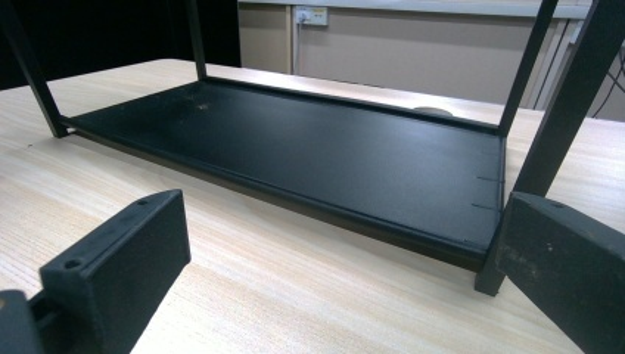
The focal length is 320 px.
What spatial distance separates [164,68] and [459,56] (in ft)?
2.460

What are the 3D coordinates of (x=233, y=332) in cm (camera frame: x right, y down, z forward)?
(-1.8, 3.6, 7.4)

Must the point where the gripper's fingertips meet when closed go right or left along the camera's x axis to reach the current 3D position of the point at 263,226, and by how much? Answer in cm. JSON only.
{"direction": "left", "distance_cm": 2.5}

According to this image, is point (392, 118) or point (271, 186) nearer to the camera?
point (271, 186)

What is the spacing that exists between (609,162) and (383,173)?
0.384 feet

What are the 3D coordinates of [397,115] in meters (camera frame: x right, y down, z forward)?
(0.050, -0.036, 0.188)

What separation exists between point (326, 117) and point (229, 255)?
110 mm

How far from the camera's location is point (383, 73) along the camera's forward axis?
0.920 meters

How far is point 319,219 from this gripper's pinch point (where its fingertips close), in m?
0.011

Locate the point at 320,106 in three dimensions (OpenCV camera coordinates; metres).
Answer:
(0.005, -0.044, 0.200)

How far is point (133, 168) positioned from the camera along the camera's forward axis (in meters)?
0.153

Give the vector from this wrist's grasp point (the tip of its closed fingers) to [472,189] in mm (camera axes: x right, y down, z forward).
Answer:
(49, -2, 4)

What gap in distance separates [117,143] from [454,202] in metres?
0.158

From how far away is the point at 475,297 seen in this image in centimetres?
8.2

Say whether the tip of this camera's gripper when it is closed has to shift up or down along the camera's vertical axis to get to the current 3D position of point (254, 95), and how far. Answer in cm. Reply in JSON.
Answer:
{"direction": "up", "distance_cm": 6.4}

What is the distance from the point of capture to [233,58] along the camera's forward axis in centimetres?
85.0

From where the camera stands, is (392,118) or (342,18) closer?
(392,118)

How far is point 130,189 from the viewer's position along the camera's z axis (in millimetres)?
137

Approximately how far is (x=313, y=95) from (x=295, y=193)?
0.122 m

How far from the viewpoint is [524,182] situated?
0.215 feet

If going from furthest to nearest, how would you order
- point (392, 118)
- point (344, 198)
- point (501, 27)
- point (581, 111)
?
1. point (501, 27)
2. point (392, 118)
3. point (344, 198)
4. point (581, 111)

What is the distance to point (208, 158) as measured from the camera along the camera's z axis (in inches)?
5.43

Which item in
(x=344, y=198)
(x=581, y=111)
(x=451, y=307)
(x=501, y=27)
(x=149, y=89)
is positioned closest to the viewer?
(x=581, y=111)

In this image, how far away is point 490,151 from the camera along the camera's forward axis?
14.6 centimetres

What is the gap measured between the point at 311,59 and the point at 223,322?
39.23 inches

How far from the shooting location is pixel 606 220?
10.5 centimetres

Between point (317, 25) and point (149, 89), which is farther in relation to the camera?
point (317, 25)
